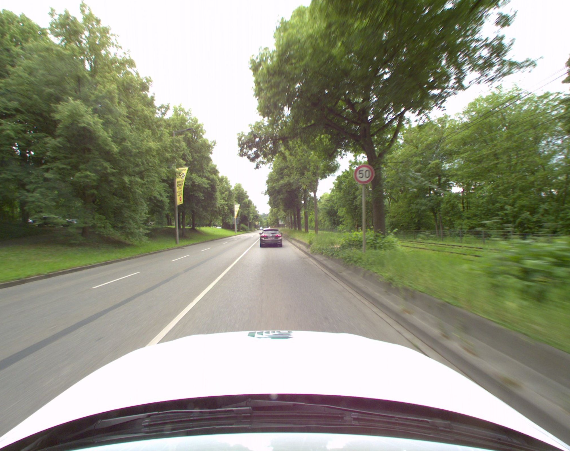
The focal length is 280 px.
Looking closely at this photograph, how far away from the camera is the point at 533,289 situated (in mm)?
3700

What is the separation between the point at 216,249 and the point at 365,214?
138 feet

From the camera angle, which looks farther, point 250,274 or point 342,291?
point 250,274

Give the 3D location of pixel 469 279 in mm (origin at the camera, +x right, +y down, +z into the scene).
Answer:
(3002, 873, 4736)

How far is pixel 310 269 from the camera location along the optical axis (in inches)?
389

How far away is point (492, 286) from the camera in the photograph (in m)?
4.42

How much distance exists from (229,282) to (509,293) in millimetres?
5924

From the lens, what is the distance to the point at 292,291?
21.5ft

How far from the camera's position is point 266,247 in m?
21.2

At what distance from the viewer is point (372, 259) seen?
7774 millimetres

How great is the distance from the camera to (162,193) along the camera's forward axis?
94.4 feet

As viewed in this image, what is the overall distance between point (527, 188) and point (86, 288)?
2890cm

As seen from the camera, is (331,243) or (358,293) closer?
(358,293)

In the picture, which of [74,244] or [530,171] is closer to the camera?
[74,244]

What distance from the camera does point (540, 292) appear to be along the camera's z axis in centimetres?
328

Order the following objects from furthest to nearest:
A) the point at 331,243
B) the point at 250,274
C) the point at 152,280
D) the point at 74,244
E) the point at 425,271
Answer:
the point at 74,244 > the point at 331,243 > the point at 250,274 > the point at 152,280 > the point at 425,271

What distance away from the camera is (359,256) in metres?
8.38

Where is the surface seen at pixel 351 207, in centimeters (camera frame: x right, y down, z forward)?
(1331, -356, 5722)

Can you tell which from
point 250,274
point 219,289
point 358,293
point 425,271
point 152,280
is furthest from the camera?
point 250,274

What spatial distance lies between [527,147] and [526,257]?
2292 cm

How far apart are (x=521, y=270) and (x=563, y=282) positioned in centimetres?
90

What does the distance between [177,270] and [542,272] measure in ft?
30.8

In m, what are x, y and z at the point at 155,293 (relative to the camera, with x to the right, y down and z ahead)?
(-3.02, 1.56, 6.18)
